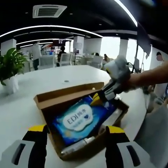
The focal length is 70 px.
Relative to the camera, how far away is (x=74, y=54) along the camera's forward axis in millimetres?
3516

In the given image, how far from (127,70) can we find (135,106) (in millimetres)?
334

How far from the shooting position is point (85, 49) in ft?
19.463

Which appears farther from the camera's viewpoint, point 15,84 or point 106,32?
point 106,32

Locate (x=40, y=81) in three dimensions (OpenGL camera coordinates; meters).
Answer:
(-0.385, 0.032, -0.574)

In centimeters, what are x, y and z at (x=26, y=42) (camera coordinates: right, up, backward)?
(-447.6, 362.1, -390.6)

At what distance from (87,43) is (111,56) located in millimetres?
2516

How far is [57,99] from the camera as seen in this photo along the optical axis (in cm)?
31.2

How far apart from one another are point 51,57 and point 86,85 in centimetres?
183.2

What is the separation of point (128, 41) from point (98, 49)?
2.368m

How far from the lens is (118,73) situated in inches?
8.12

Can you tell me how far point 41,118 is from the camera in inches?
9.74

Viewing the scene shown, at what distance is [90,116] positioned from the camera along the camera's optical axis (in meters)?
0.228

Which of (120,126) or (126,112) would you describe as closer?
(126,112)

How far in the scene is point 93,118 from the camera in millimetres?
224

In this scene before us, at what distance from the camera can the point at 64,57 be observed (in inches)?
98.69

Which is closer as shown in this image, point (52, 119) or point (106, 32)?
point (52, 119)
